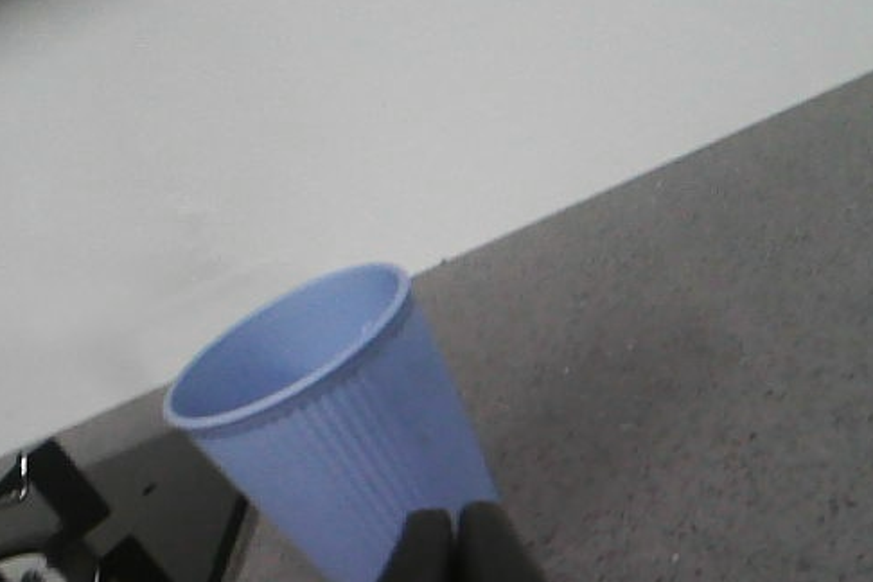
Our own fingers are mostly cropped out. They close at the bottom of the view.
the pale blue ribbed plastic cup L/R of the jaws - left
axial distance tip to the pale blue ribbed plastic cup - 0.112 m
